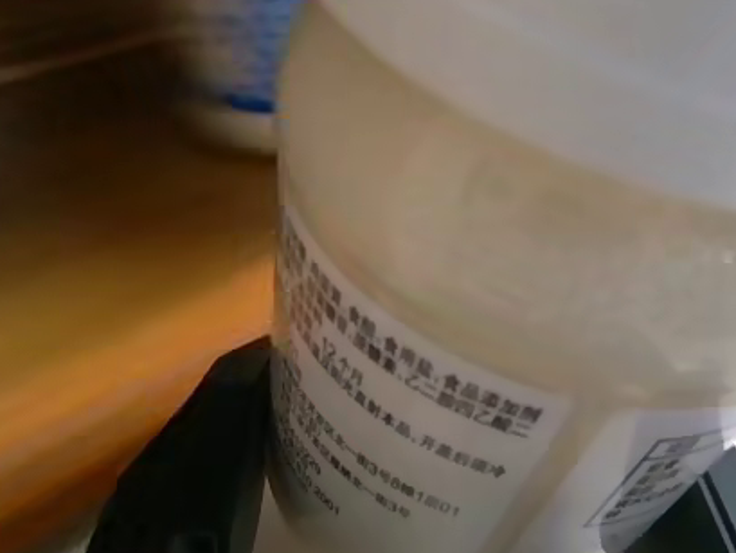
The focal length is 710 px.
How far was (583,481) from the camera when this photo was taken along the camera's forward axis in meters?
0.061

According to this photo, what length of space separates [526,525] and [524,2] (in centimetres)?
4.6

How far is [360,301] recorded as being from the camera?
0.058 meters

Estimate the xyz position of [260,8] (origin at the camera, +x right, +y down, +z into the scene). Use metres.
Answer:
(-0.025, -0.062, 0.169)

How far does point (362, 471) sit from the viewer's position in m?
0.068

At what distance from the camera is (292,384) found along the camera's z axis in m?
0.072

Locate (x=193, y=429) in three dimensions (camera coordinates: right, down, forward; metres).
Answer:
(-0.020, 0.017, 0.080)

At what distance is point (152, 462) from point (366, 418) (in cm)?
2.7

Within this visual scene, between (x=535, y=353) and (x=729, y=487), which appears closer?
(x=535, y=353)

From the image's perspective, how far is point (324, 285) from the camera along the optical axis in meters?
0.061

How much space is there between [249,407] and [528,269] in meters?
0.043

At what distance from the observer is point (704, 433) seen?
0.059 m

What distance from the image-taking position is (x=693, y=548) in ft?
0.244

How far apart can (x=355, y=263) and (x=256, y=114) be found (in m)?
0.141

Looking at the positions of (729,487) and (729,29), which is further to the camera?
(729,487)

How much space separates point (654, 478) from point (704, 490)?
0.054 feet

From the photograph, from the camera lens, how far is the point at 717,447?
0.062 m

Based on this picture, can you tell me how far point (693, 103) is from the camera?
4.6 cm

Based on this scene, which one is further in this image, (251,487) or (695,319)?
(251,487)

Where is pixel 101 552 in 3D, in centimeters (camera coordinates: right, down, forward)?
(-2.6, 2.7, 6.7)
